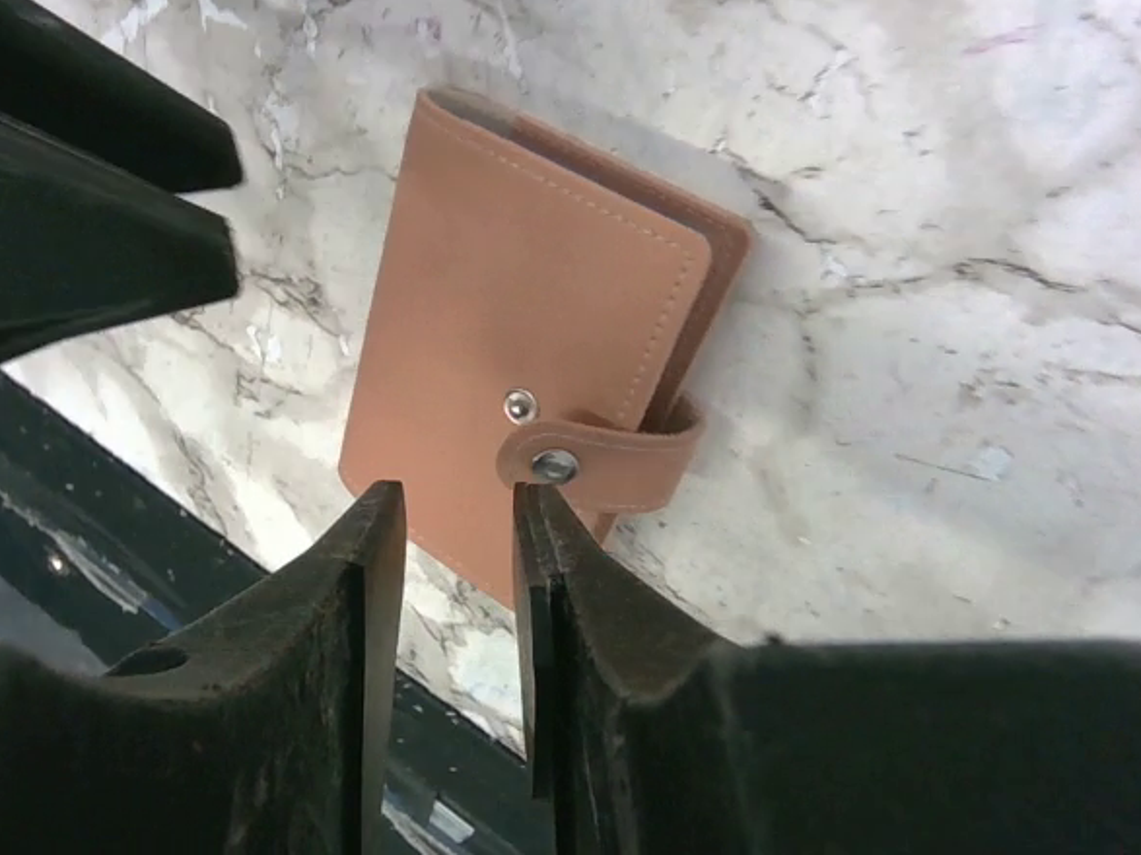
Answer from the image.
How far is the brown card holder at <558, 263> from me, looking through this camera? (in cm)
approx. 17.4 cm
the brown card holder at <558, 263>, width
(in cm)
approx. 7.8 cm
